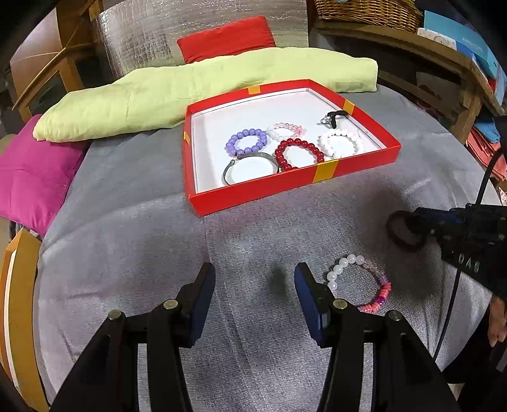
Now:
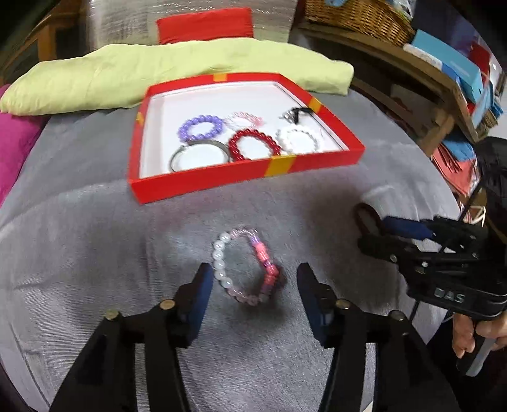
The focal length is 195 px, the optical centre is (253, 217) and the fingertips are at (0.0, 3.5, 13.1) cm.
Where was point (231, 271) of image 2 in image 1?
[289, 271]
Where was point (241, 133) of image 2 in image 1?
[285, 143]
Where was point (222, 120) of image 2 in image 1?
[265, 132]
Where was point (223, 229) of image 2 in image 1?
[279, 234]
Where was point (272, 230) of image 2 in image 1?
[324, 231]
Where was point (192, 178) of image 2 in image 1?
[246, 190]
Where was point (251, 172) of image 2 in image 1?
[299, 180]
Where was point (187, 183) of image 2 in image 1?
[242, 194]
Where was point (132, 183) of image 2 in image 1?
[190, 197]
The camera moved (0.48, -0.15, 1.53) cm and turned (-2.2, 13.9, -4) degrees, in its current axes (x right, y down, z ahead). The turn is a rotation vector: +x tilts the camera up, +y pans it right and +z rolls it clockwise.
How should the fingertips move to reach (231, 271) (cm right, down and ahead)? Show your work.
In image 1: (289, 271)
Lens distortion: small
Without the rotation = (289, 271) rotated by (2.2, -13.9, 4) degrees = (238, 263)
Disparity in y = 263 - 271 = -8 px, too small to triangulate
Depth by eye ~ 13.8 cm
Right of the camera = (x - centre x) * depth / focal length = (231 - 253) * 13.8 / 195 = -1.6 cm
Down from the camera = (y - centre y) * depth / focal length = (271 - 217) * 13.8 / 195 = 3.8 cm
Offset = (right, down, depth) - fingertips = (-1.6, 3.8, 13.8) - (0.0, 3.5, 13.1) = (-1.6, 0.3, 0.7) cm
Between the fingers? maybe
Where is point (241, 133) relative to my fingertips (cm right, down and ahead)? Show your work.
In image 1: (285, 143)
Lens distortion: small
Without the rotation = (285, 143) rotated by (2.2, -13.9, 4) degrees = (243, 136)
Disparity in y = 136 - 133 = 3 px, too small to triangulate
Depth by eye ~ 21.4 cm
Right of the camera ~ -1.4 cm
Down from the camera ~ -9.9 cm
Offset = (right, down, depth) - fingertips = (-1.4, -9.9, 21.4) - (0.0, 3.5, 13.1) = (-1.4, -13.4, 8.3) cm
Between the fingers? no
